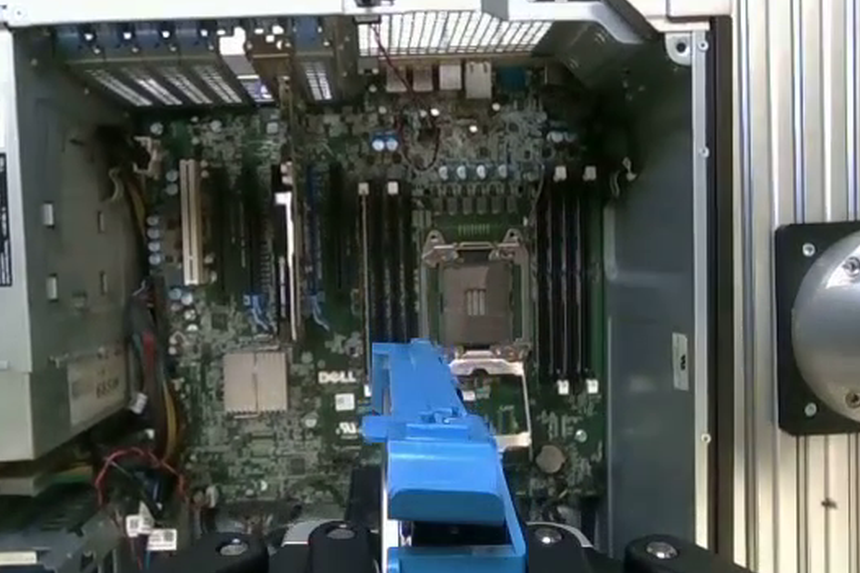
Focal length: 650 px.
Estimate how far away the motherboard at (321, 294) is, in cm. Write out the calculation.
Physical span: about 31.4 cm
Opposite edges: (161, 295), (603, 293)
Span in pixels = sqrt((603 - 161)^2 + (295 - 293)^2) = 442 px
Distance from the camera = focal length * physical span / span in pixels = 650 * 31.4 / 442 = 46.2 cm
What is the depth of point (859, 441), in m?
0.498
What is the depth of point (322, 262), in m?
0.457
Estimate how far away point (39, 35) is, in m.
0.322
